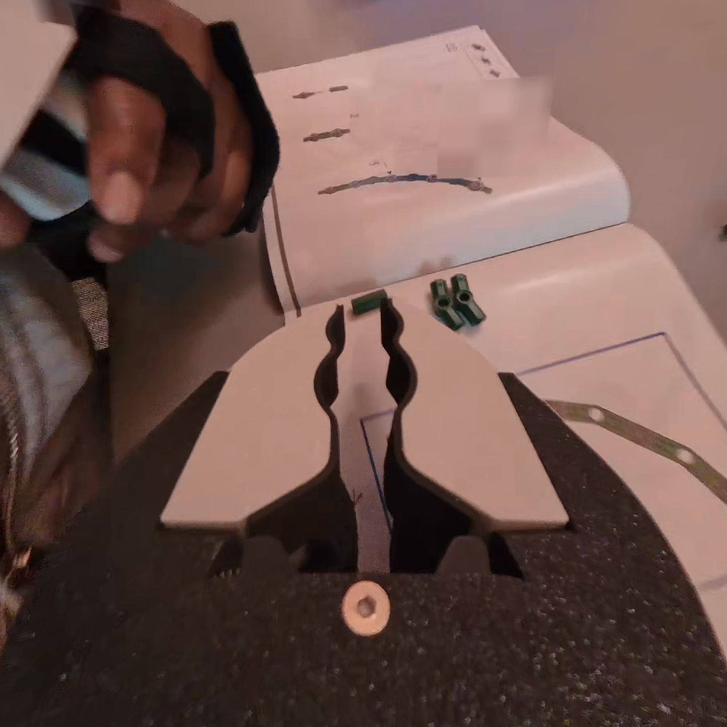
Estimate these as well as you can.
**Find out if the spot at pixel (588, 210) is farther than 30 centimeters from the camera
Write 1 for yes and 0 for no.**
0

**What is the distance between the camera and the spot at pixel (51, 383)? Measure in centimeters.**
13.4 centimeters

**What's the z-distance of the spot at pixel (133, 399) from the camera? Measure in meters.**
0.176 meters

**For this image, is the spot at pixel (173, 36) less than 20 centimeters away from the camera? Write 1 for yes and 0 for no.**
1

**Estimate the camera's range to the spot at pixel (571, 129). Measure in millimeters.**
220 millimeters

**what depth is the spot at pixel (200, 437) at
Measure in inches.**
3.1 inches

